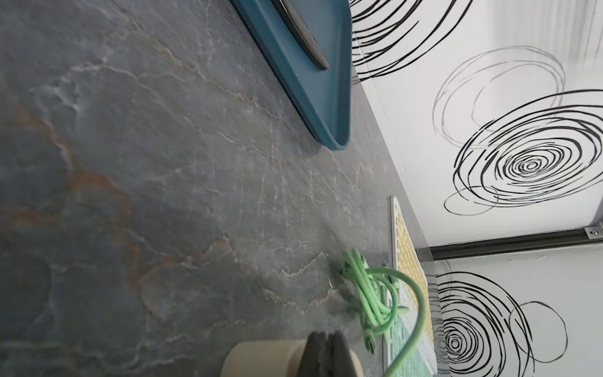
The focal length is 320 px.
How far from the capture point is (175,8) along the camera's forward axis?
0.12 metres

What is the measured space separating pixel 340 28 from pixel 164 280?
0.965 ft

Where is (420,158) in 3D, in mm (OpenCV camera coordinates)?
(229, -54, 585)

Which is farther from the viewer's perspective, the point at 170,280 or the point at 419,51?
the point at 419,51

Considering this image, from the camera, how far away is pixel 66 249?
0.08 meters

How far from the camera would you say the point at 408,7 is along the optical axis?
362 millimetres

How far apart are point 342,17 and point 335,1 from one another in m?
0.02

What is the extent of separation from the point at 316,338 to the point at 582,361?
34.79 inches

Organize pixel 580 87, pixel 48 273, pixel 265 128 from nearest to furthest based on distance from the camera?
1. pixel 48 273
2. pixel 265 128
3. pixel 580 87

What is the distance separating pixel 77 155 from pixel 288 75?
0.11 metres

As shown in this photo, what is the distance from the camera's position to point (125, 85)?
9.4 cm

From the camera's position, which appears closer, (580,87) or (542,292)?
(580,87)

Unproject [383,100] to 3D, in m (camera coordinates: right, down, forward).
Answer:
(0.129, -0.129, 0.478)

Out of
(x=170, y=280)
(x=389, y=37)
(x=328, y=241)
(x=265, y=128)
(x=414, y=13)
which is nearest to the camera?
(x=170, y=280)

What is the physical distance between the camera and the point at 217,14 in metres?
0.14

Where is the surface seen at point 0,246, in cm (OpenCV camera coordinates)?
(-5.7, 1.0, 6.6)

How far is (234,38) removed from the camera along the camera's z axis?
0.486 feet

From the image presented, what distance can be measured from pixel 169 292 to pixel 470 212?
767 mm

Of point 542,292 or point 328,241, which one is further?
point 542,292

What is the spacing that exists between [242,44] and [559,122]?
56.8 cm

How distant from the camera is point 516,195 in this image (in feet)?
2.16

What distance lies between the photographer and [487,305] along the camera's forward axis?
0.79 metres

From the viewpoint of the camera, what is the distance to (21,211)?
0.07 m
